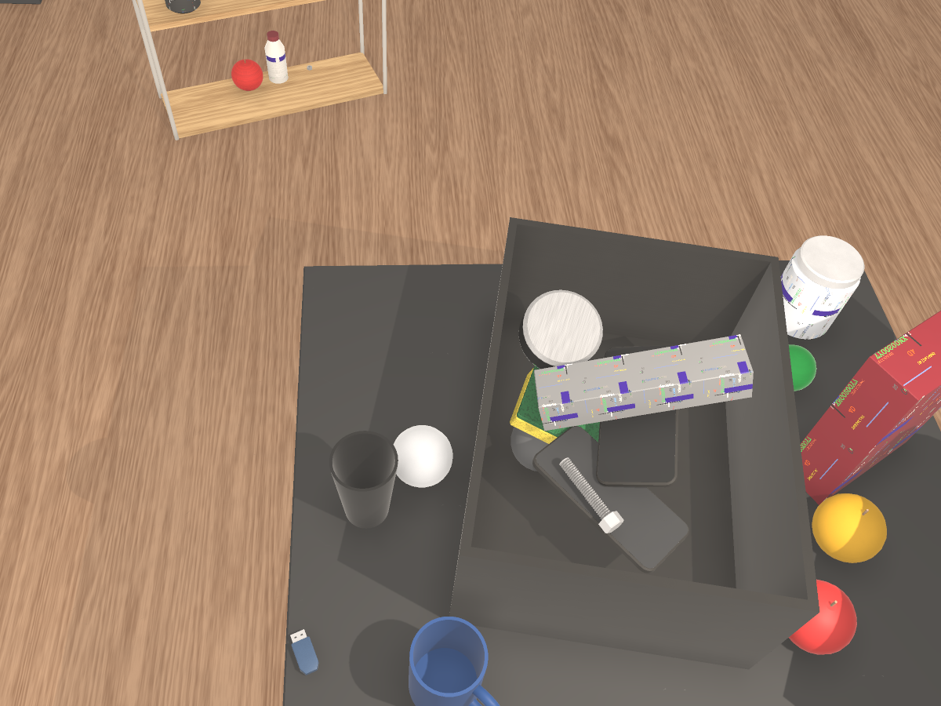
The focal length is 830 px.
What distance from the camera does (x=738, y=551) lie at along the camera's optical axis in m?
0.873

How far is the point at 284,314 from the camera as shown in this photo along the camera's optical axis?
71.03 inches

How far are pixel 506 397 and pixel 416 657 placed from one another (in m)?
0.327

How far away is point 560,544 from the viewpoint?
87.6 centimetres

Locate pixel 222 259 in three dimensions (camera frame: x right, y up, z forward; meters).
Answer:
(-0.565, 0.213, 1.885)

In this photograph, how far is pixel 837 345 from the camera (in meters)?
1.068

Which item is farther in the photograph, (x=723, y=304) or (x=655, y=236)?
(x=655, y=236)

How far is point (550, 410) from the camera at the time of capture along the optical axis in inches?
31.87

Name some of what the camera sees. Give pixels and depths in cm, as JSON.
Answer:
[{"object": "box", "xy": [644, 383], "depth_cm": 79.5}, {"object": "plug", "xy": [304, 653], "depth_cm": 78.7}]

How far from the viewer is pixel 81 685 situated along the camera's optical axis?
1335 millimetres

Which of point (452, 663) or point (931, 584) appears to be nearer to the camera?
point (452, 663)

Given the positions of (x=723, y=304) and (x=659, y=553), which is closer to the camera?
(x=659, y=553)

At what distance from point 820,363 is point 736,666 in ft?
1.372

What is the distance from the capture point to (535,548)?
872 mm

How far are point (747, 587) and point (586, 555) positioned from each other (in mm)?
163

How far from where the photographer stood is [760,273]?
926mm

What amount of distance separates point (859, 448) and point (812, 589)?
0.210 m

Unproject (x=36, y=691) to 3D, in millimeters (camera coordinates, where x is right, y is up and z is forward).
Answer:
(-695, -542, 1326)
